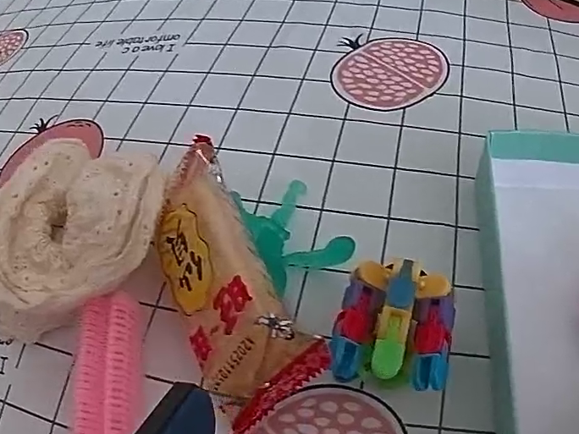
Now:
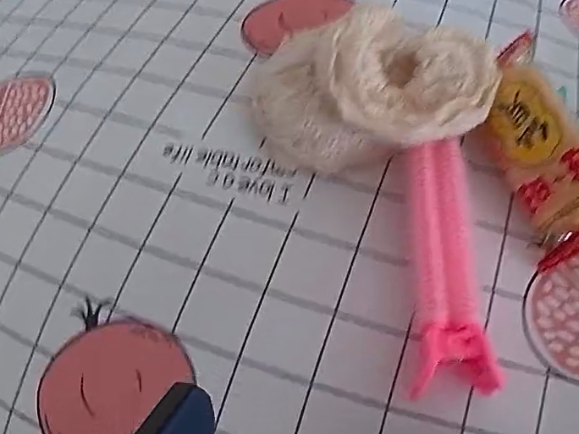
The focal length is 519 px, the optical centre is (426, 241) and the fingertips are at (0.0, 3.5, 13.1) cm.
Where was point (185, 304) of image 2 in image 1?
out of view
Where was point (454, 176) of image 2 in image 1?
[109, 340]
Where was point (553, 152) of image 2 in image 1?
[207, 295]
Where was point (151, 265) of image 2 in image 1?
out of view
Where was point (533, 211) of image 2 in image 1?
[203, 369]
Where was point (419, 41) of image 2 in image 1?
[70, 184]
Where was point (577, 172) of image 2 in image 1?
[228, 319]
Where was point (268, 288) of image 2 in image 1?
out of view
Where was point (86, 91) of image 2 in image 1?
out of view
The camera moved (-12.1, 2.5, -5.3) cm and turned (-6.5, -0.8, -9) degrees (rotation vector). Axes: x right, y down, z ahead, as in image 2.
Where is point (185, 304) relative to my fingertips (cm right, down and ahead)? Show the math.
Match in image 1: out of view, so can't triangulate
Depth by eye ≈ 19.0 cm
Right of the camera ≈ -9.6 cm
Down from the camera ≈ 2.5 cm
From the fingertips = (right, down, depth) - fingertips = (-9.6, 2.5, 19.0) - (0.0, 3.5, 13.1) = (-9.6, -1.0, 5.9) cm
Would closing now pinch that exact spot? no
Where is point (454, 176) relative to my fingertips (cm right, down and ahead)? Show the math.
Match in image 1: (109, 340)
Lens distortion: too large to triangulate
Depth by eye ≈ 20.6 cm
Right of the camera = (x - centre x) * depth / focal length = (454 - 426) * 20.6 / 519 = 1.1 cm
Down from the camera = (y - centre y) * depth / focal length = (176 - 241) * 20.6 / 519 = -2.6 cm
From the fingertips = (right, down, depth) - fingertips = (1.1, -2.6, 20.6) - (0.0, 3.5, 13.1) = (1.1, -6.1, 7.5) cm
Would closing now pinch that exact spot? no
